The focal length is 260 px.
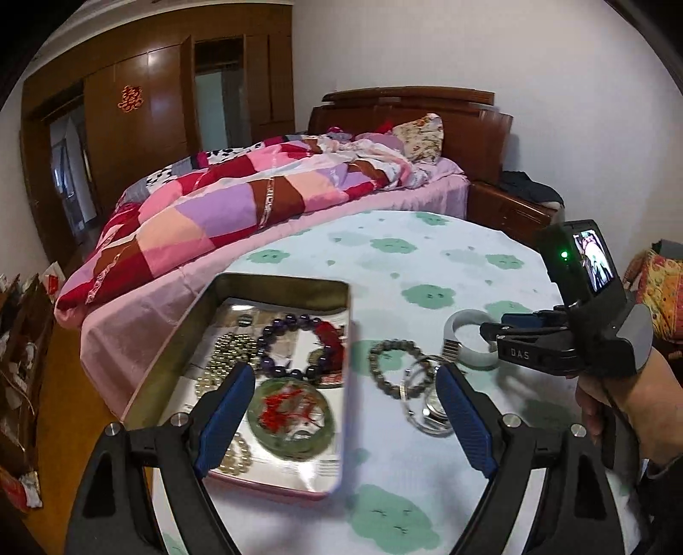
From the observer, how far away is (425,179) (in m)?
1.21

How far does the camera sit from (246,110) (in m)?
2.40

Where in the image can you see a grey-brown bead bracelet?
[395, 363]

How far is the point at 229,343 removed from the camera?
230 mm

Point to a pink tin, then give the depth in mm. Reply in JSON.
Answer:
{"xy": [274, 486], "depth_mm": 104}

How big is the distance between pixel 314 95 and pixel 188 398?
334.1 cm

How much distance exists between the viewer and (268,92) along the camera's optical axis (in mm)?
2446

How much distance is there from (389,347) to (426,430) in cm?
9.0

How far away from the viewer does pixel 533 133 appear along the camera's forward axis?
107.3cm

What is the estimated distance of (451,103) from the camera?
129.5 cm

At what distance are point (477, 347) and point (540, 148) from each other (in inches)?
65.89

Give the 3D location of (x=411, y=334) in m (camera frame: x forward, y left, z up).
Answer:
(0.262, -0.069, -0.042)

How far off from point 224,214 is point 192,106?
241.6 cm

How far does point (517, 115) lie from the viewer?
1089mm

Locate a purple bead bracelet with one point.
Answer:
[295, 346]

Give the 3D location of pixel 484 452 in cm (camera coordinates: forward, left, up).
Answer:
(6.2, -4.4, -4.9)

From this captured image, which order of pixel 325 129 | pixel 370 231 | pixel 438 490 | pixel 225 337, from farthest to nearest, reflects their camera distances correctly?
pixel 325 129 → pixel 370 231 → pixel 225 337 → pixel 438 490

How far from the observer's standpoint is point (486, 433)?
0.215ft

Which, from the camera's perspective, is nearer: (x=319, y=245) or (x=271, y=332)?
(x=271, y=332)

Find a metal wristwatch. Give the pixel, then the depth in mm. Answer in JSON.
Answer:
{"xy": [429, 412], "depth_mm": 183}
